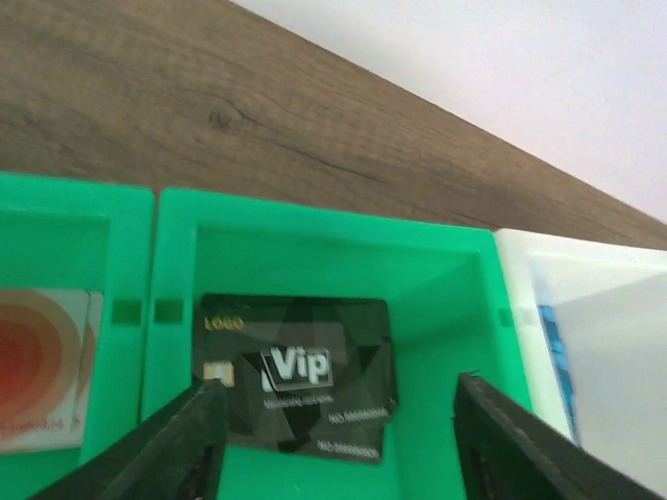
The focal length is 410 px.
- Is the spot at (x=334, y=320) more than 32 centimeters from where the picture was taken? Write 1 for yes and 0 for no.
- 0
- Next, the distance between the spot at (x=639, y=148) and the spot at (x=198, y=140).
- I get 31.6 centimeters.
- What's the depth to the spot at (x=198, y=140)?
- The depth is 21.3 centimeters.
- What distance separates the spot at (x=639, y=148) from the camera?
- I'd estimate 30.6 centimeters.
